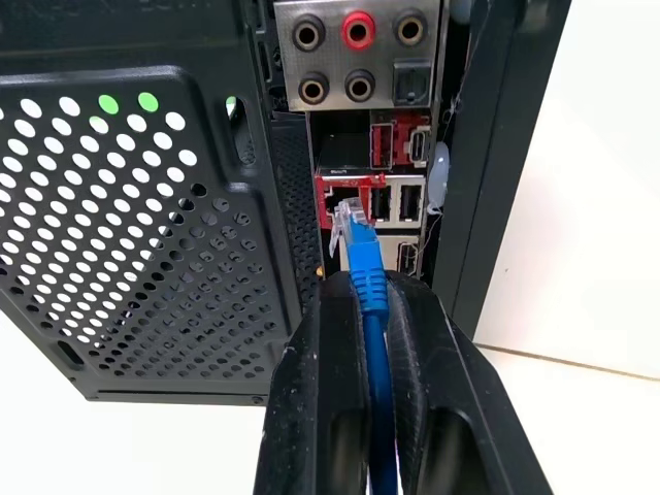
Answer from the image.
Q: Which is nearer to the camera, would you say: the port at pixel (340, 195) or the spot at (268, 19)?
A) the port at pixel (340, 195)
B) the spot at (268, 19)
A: B
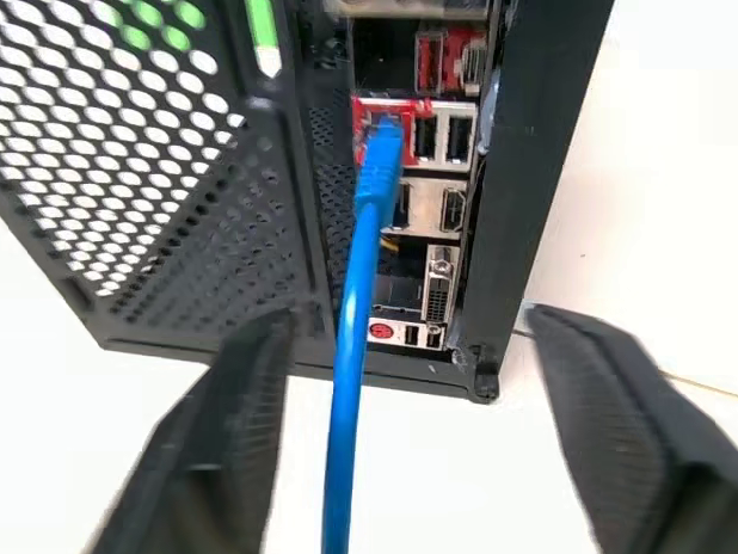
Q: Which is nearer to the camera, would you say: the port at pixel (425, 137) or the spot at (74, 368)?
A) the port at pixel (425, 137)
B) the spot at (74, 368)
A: A
